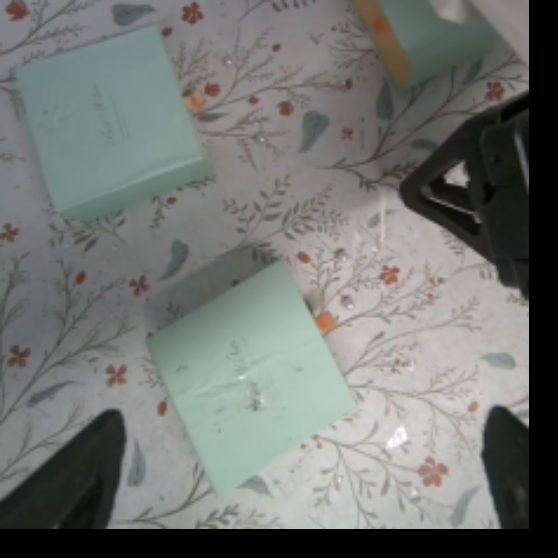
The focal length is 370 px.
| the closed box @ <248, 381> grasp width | 9 cm |
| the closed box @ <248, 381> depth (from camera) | 21 cm |
